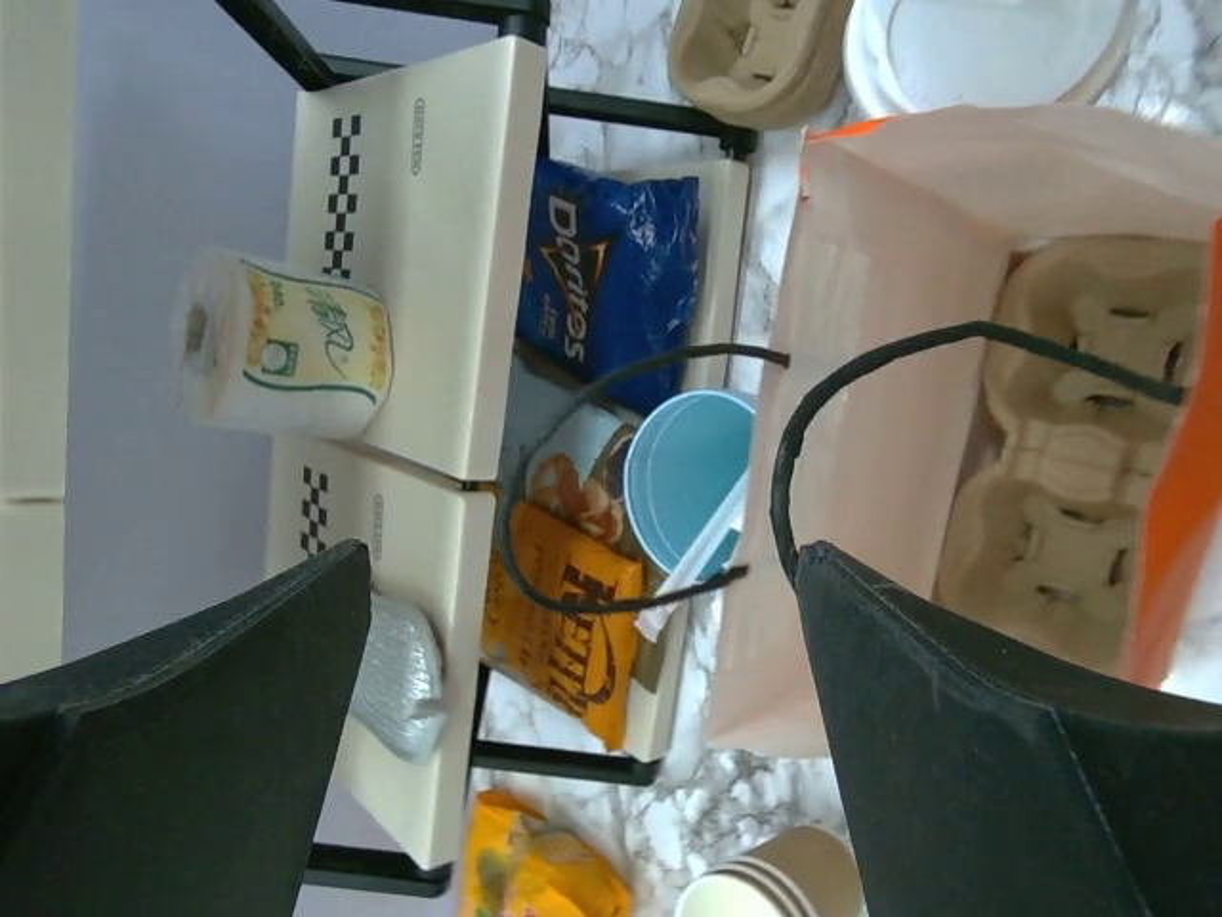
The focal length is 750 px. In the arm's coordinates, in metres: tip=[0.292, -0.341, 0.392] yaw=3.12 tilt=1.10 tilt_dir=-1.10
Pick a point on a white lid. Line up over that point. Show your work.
White lid: pixel (957, 52)
Going straight down, the gripper lands at: (1025, 515)
Error right in the image ≈ 0.026 m (measured in the arm's xy plane; from this camera angle, the point appears left of the landing spot)
Error up in the image ≈ 0.159 m
Image right, in the arm's axes = (cos(yaw), sin(yaw)) = (cos(3.12), sin(3.12)) = (-1.000, 0.022)
Image up, in the arm's axes = (-sin(yaw), cos(yaw)) = (-0.022, -1.000)
Move = error right × image right + error up × image up = 0.026 × (-1.000, 0.022) + 0.159 × (-0.022, -1.000) = (-0.029, -0.158) m
Goal = tip + move = (0.292, -0.341) + (-0.029, -0.158) = (0.263, -0.499) m
Distance to move = √((-0.029)² + (-0.158)²) = 0.161 m
Lined up to begin with (within 0.02 m)? 0.161 ≥ 0.02, so no
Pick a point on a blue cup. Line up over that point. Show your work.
Blue cup: pixel (690, 449)
Going straight down, the gripper lands at: (1025, 515)
Error right in the image ≈ -0.168 m
Error up in the image ≈ 0.038 m
Image right, in the arm's axes = (cos(yaw), sin(yaw)) = (cos(3.12), sin(3.12)) = (-1.000, 0.022)
Image up, in the arm's axes = (-sin(yaw), cos(yaw)) = (-0.022, -1.000)
Move = error right × image right + error up × image up = -0.168 × (-1.000, 0.022) + 0.038 × (-0.022, -1.000) = (0.167, -0.042) m
Goal = tip + move = (0.292, -0.341) + (0.167, -0.042) = (0.459, -0.383) m
Distance to move = √(0.167² + (-0.042)²) = 0.172 m
Lined up to begin with (within 0.02 m)? 0.172 ≥ 0.02, so no
